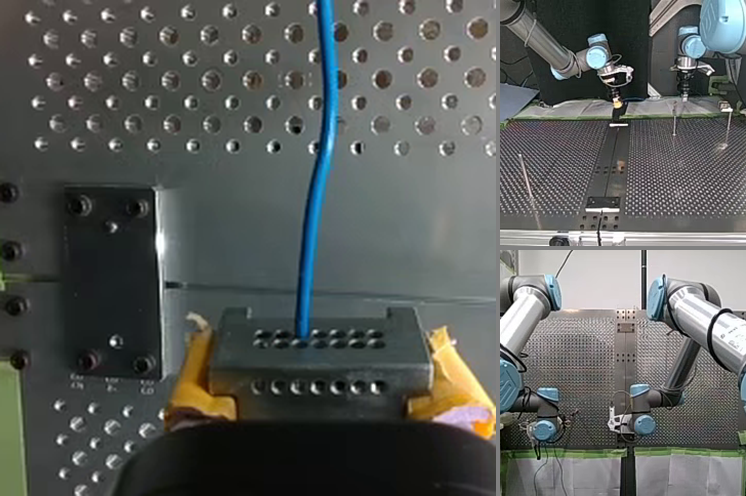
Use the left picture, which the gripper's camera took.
the black bracket near 115,280 real-world length:
0.098 m
sensor-to-black bracket near 115,280 distance:
0.318 m
